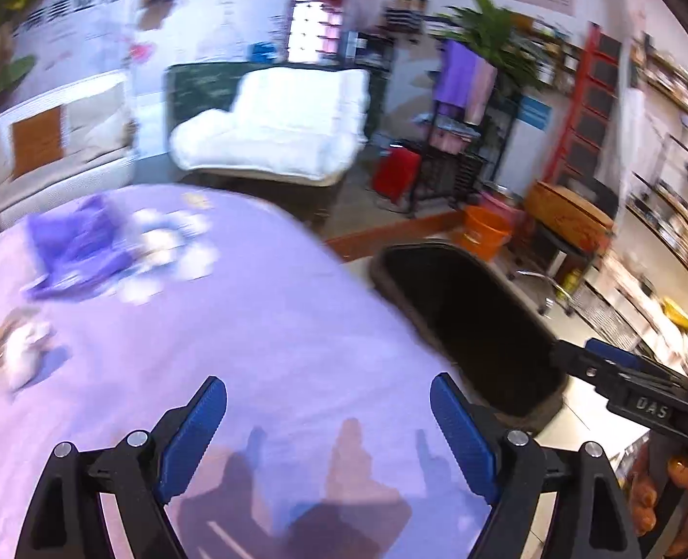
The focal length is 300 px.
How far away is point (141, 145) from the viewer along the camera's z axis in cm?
176.7

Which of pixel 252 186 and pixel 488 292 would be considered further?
pixel 252 186

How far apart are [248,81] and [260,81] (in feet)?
0.30

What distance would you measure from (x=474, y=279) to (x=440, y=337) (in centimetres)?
13.3

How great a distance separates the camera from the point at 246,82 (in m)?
1.49

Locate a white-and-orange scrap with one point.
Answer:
(11,349)

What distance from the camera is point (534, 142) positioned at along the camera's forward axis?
5.363 feet

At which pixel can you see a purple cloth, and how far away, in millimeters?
(230,320), 214 millimeters

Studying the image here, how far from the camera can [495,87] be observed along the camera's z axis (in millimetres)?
1285

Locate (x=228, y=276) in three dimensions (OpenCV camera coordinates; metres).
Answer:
(-0.102, -0.004, 0.251)

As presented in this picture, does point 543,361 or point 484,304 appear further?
point 484,304

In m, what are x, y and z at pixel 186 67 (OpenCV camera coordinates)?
(-0.991, -1.414, 1.377)

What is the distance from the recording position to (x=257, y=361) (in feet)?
0.62

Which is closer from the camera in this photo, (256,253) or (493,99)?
(256,253)

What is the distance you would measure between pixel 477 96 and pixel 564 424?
1.58 m

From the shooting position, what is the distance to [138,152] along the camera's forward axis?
1.77 meters

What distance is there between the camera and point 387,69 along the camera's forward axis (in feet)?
7.58

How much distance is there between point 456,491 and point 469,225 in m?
1.59

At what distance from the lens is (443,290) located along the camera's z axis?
18.75 inches
